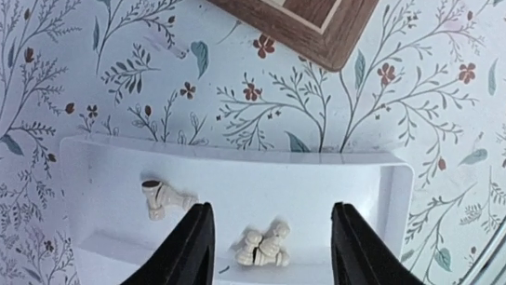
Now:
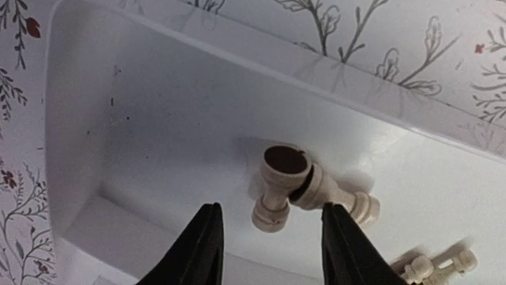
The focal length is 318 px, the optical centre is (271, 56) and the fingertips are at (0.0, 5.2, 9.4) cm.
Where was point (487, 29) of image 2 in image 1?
[219, 108]
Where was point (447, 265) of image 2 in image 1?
[273, 235]
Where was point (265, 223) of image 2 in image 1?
[154, 216]
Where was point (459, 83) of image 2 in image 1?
[216, 135]
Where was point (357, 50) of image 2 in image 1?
[167, 135]
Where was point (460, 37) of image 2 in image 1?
[207, 116]
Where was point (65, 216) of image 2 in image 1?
[79, 238]
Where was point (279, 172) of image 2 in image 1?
[147, 188]
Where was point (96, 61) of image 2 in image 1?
[81, 165]
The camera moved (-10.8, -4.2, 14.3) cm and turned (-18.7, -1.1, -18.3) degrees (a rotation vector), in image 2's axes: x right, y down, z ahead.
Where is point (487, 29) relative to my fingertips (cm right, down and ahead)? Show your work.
Match in image 1: (219, 108)
Lens distortion: too large to triangulate
Estimated depth ≈ 9.2 cm
Right of the camera ≈ 7.5 cm
Down from the camera ≈ -1.0 cm
From the fingertips = (right, down, depth) - fingertips = (7.5, -1.0, 9.2) - (0.0, 5.2, 9.4) = (7.5, -6.2, -0.2) cm
Would closing now pinch that exact spot? no
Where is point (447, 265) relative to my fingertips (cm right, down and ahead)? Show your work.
Match in image 1: (273, 235)
Lens distortion: too large to triangulate
Estimated depth ≈ 11.2 cm
Right of the camera ≈ 8.3 cm
Down from the camera ≈ 9.9 cm
From the fingertips = (right, down, depth) - fingertips = (8.3, 9.9, 11.2) - (0.0, 5.2, 9.4) = (8.3, 4.7, 1.8) cm
Would closing now pinch that exact spot? no
